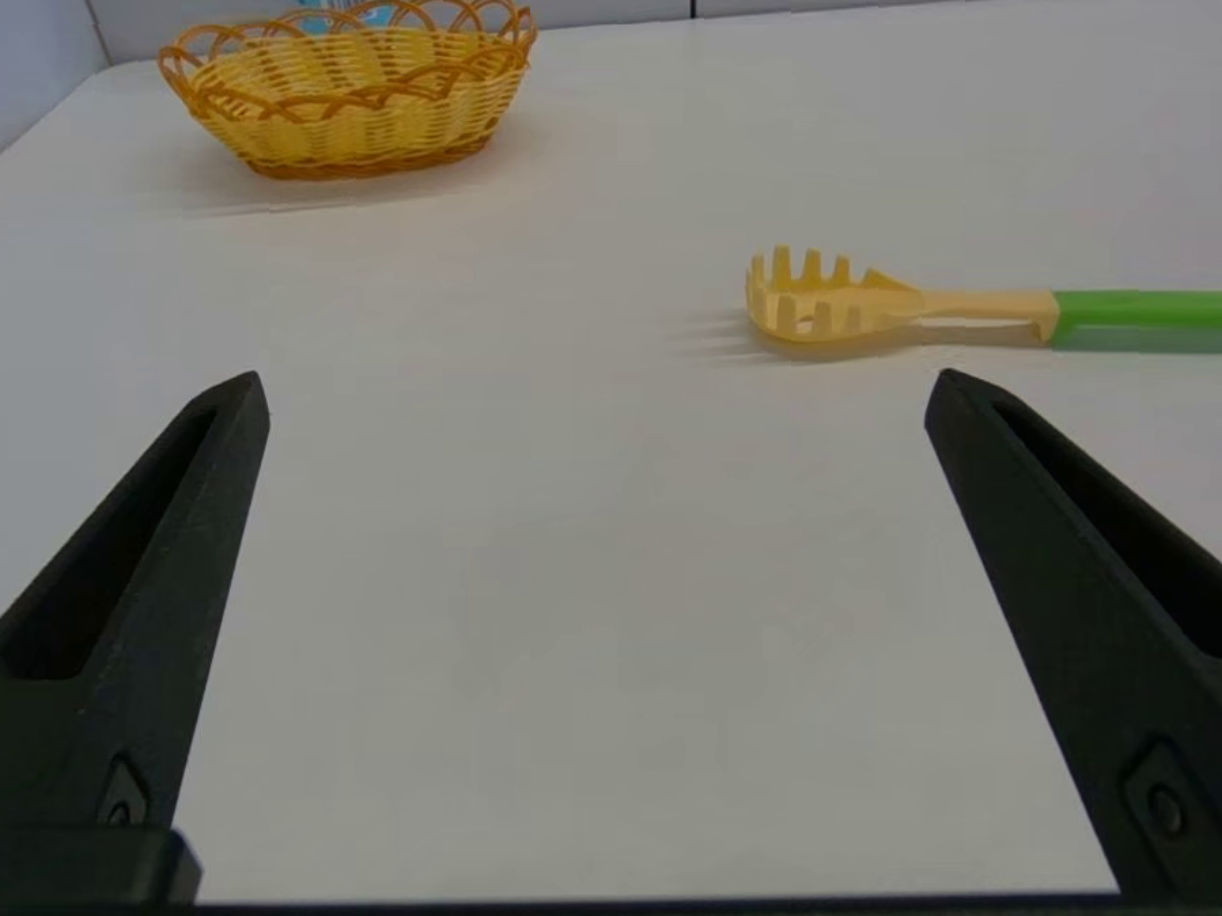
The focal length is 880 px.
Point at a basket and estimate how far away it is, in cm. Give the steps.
Pixel: (363, 98)
Edges: (192, 113), (526, 64)
Size in pixels = sqrt((526 - 192)**2 + (113 - 64)**2) = 338 px
Real size ~ 15.8 cm
Distance = focal length * real size / size in pixels = 880 * 15.8 / 338 = 41.1 cm
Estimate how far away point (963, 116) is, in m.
0.433
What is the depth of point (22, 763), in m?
0.064
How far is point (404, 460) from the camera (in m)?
0.267
